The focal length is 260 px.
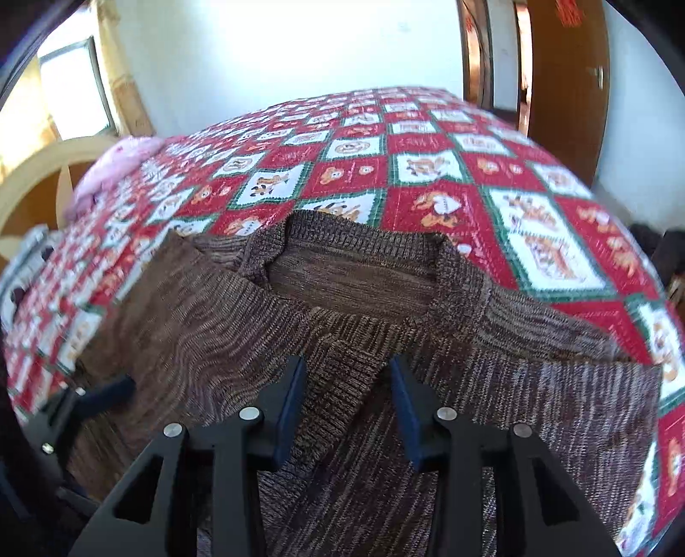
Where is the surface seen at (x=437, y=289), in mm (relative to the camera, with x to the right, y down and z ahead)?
(51, -3, 139)

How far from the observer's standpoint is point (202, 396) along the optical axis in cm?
12.2

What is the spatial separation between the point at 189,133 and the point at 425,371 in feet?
8.028

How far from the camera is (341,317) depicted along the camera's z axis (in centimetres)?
14.0

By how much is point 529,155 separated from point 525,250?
25.0cm

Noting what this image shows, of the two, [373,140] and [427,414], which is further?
[373,140]

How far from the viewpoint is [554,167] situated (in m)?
0.252

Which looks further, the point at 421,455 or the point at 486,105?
the point at 486,105

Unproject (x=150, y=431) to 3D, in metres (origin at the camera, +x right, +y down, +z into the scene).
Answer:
(-0.119, 0.083, 0.112)

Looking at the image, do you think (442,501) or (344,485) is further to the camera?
(344,485)

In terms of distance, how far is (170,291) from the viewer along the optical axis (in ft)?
0.593

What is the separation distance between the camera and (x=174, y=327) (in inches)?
6.22

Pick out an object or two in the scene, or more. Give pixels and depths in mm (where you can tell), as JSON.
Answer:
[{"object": "sweater", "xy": [343, 376], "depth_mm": 116}, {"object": "curved wooden headboard", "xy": [26, 184]}, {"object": "pink pillow", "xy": [116, 166]}]

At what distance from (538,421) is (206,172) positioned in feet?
1.721

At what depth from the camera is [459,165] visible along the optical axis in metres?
0.258

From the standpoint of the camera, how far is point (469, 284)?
131 millimetres

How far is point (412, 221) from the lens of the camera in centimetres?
19.9

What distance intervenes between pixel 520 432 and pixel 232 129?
101.1 centimetres
